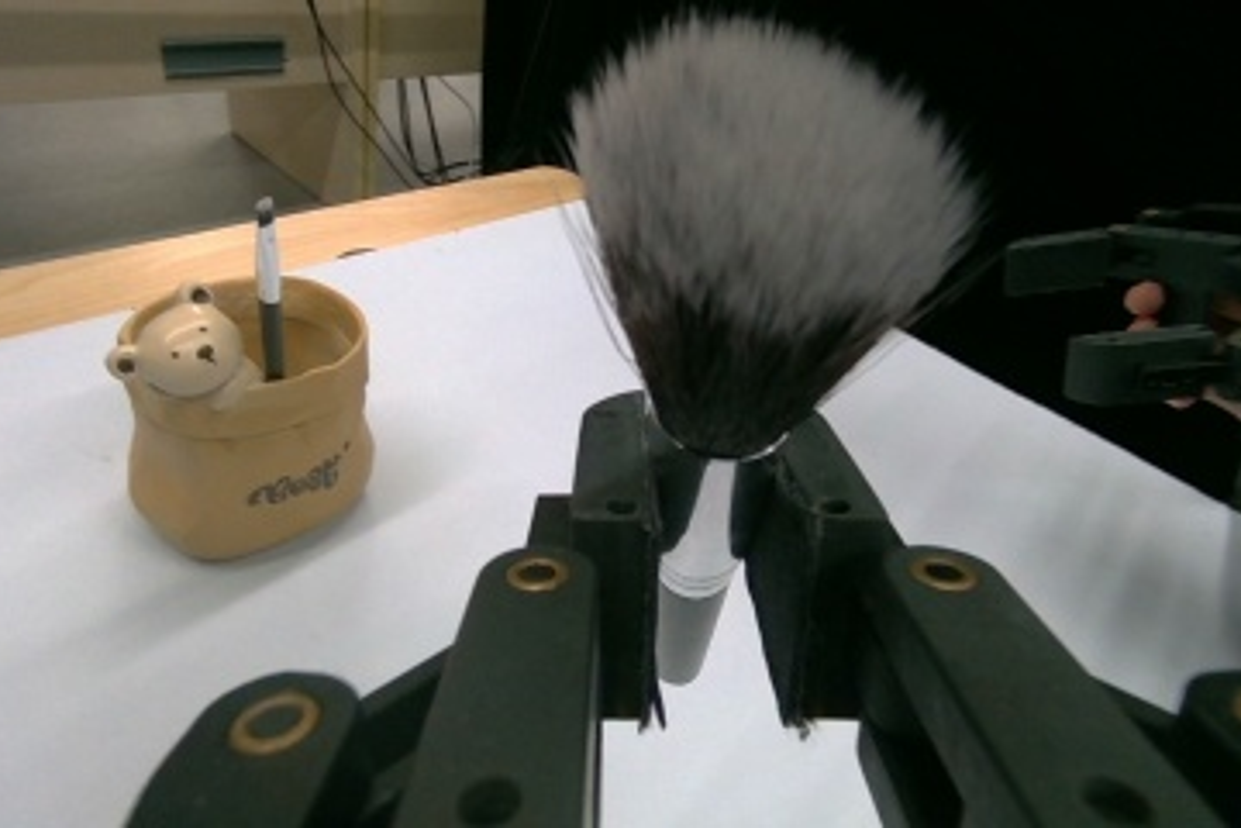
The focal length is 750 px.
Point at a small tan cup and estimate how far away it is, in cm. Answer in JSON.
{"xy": [253, 450], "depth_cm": 24.4}
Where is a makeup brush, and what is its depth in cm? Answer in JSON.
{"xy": [780, 198], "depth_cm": 6.6}
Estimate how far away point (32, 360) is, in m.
0.33
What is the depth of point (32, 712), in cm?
21.9
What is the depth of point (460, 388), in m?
0.38
